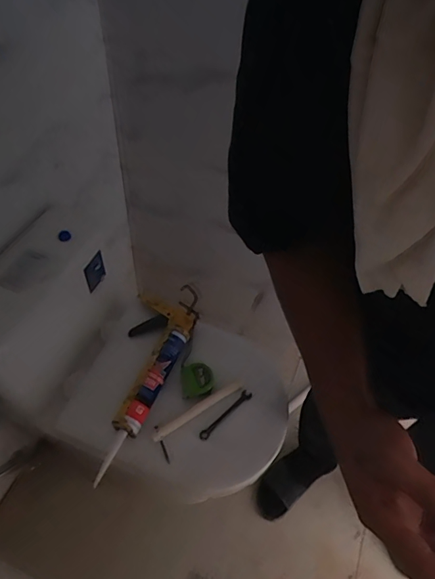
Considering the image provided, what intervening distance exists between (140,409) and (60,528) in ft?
2.018

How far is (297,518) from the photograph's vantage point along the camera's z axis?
3.956 ft

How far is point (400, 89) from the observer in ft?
0.690

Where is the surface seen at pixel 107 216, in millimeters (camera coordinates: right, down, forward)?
(-292, -192, 1133)

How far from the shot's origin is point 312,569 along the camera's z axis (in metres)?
1.131

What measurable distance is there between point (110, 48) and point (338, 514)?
1.293m

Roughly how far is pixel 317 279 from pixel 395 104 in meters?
0.254

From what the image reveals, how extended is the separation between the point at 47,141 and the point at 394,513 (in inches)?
31.94

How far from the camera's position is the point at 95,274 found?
2.888 feet

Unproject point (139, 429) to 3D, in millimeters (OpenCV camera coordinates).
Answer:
(-150, 270, 823)

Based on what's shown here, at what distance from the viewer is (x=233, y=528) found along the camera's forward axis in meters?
1.232

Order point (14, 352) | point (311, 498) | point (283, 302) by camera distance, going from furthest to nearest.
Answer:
point (311, 498) > point (14, 352) > point (283, 302)

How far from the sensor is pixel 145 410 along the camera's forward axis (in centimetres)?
82.7

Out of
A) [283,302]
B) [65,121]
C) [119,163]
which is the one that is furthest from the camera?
[119,163]

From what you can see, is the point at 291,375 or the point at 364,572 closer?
the point at 364,572

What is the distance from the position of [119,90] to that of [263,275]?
1.924ft

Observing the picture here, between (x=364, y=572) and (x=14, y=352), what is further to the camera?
(x=364, y=572)

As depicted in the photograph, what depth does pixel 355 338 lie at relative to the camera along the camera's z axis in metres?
0.437

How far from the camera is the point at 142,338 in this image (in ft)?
3.260

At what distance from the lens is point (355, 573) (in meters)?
1.120

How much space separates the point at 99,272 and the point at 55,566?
2.698 feet

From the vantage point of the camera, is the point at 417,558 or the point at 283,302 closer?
the point at 417,558

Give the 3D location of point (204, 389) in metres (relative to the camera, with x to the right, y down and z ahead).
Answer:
(-0.028, 0.207, 0.884)
